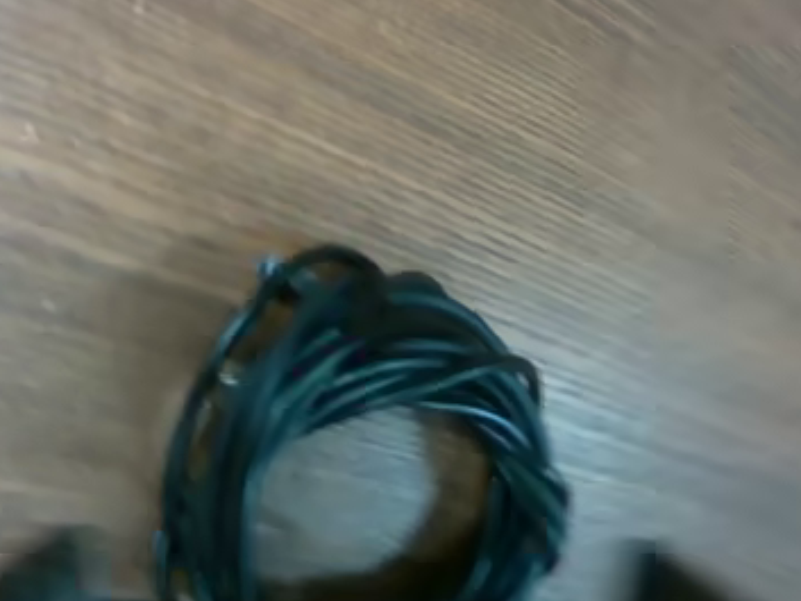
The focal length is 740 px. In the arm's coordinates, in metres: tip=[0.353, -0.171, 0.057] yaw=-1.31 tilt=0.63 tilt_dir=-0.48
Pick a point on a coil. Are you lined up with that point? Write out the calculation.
Coil: at (361, 470)
Spot straight below the gripper: (245, 485)
Error right in the image ≈ 0.034 m
Error up in the image ≈ -0.005 m (measured parallel to the ground, though from here the point appears above the landing spot)
Image right, in the arm's axes = (cos(yaw), sin(yaw)) = (cos(-1.31), sin(-1.31)) = (0.258, -0.966)
Image up, in the arm's axes = (-sin(yaw), cos(yaw)) = (0.966, 0.258)
Move = error right · image right + error up · image up = 0.034 · (0.258, -0.966) + (-0.005) · (0.966, 0.258) = (0.004, -0.034) m
Target = tip + move = (0.353, -0.171) + (0.004, -0.034) = (0.357, -0.205) m
Distance to move = √(0.004² + (-0.034)²) = 0.034 m
Lined up (within 0.02 m)? 0.034 ≥ 0.02, so no
